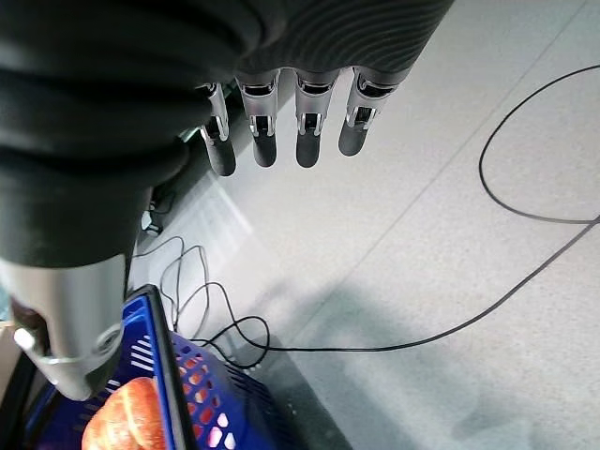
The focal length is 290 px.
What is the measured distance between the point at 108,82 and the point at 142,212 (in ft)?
0.090

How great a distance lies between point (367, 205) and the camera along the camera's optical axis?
2.731ft

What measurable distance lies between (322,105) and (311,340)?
61.2 cm

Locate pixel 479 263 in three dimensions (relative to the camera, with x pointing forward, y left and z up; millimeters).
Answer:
(570, -370, -41)

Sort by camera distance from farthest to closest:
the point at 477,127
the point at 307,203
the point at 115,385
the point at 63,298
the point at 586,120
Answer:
the point at 307,203 > the point at 477,127 > the point at 586,120 > the point at 115,385 > the point at 63,298

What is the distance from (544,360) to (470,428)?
14.7cm

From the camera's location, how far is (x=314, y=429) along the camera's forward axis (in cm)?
56.9

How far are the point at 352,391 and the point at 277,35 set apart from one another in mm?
609

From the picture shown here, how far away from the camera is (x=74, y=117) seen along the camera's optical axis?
0.046m

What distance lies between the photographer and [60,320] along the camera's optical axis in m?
0.065

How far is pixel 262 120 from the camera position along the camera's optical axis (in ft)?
0.500

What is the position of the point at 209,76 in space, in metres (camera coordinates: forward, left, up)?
(0.062, 0.016, 0.035)

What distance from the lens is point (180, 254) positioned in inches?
54.11

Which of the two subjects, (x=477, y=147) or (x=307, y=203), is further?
(x=307, y=203)

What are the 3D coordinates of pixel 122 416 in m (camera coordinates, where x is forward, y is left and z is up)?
(0.388, 0.208, -0.224)

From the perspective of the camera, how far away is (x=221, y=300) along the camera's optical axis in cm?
98.2

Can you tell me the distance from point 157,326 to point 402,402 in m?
0.420

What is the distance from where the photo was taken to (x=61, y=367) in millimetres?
73

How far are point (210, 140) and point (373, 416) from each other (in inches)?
21.45

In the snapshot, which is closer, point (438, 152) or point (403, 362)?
point (403, 362)

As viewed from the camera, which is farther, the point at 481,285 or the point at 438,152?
the point at 438,152

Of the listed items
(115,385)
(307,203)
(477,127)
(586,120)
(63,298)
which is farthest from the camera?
(307,203)

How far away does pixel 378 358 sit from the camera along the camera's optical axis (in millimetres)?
573
